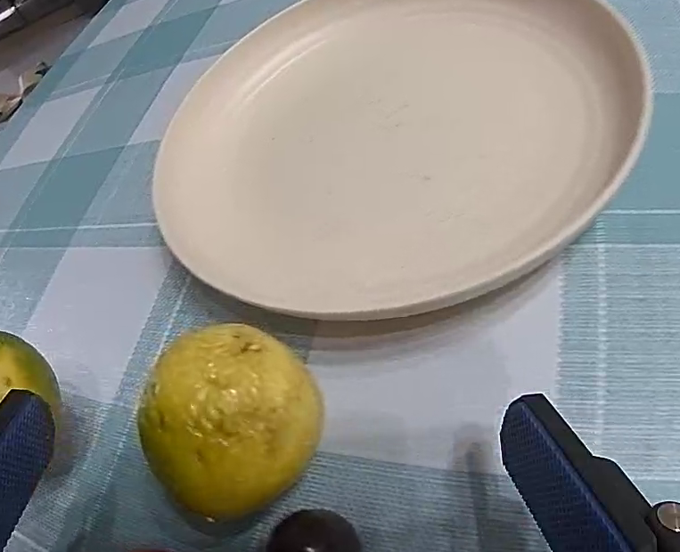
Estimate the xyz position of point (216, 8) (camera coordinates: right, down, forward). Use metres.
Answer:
(-0.095, -0.214, 0.392)

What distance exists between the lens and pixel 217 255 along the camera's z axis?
212 millimetres

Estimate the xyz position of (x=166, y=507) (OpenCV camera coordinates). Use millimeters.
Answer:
(-57, 80, 168)

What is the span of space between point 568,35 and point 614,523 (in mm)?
210

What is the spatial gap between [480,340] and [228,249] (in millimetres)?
105

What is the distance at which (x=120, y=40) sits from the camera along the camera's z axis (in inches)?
17.03

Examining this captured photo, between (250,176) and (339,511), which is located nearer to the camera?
(339,511)

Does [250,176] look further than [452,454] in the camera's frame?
Yes

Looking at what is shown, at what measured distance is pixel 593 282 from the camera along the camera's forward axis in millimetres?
164

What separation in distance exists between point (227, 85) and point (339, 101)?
0.058m

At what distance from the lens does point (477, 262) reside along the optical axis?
0.590 feet

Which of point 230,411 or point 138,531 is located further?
point 138,531

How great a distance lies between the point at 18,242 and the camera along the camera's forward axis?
0.297 metres

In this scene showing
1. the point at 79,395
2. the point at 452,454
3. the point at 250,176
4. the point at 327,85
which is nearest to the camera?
the point at 452,454

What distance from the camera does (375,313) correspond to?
157 millimetres

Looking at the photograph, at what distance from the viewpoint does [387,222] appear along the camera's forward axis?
0.663 ft

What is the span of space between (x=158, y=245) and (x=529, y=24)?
206 millimetres

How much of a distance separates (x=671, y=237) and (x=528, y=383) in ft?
0.236

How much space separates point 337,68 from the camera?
26.7 centimetres

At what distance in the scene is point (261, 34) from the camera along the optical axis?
0.267m

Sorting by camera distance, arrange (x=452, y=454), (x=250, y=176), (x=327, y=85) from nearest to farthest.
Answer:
(x=452, y=454) → (x=250, y=176) → (x=327, y=85)

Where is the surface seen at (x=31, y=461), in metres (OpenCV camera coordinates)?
(-0.059, 0.037, 0.090)

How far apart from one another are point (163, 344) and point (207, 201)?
6.5 centimetres
